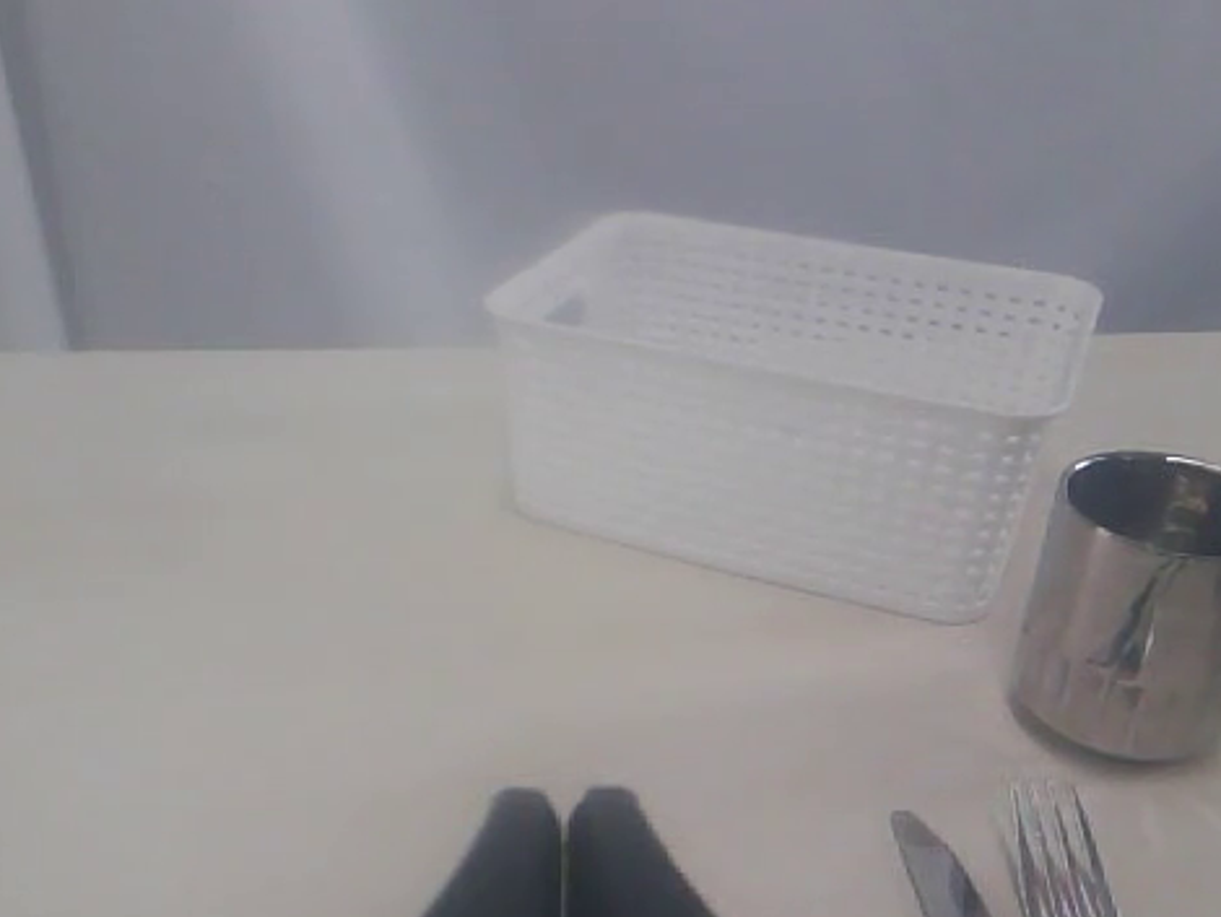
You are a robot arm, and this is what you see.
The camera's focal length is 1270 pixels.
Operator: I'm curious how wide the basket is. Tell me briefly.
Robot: 19.8 centimeters, roughly.
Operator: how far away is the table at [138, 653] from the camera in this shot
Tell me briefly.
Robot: 45.8 centimeters from the camera.
